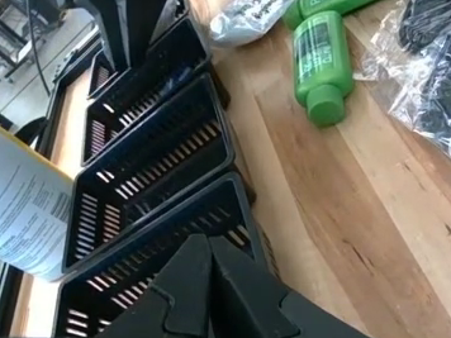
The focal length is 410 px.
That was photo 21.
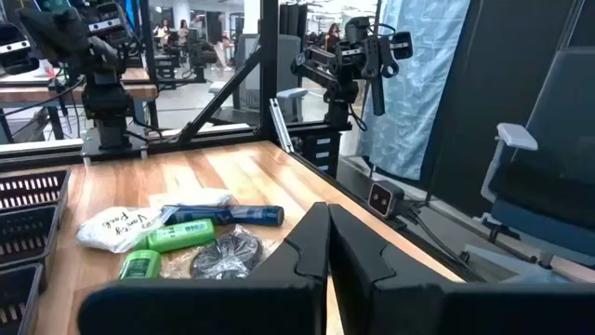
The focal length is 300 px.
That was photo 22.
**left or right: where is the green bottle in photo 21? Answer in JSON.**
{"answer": "right"}

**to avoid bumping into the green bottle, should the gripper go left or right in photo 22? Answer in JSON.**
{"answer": "right"}

